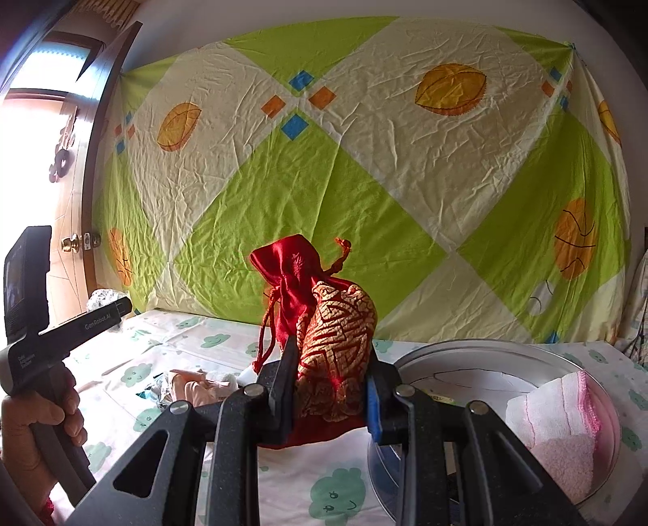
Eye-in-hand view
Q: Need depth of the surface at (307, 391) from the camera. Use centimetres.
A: Roughly 8.7cm.
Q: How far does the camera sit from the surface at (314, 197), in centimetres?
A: The depth is 37.9cm.
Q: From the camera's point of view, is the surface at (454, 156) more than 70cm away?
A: no
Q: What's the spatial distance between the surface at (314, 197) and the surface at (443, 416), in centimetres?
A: approx 36.3cm
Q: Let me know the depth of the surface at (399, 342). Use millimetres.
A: 420mm from the camera.
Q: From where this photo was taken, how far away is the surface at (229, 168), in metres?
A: I'd say 0.400m.
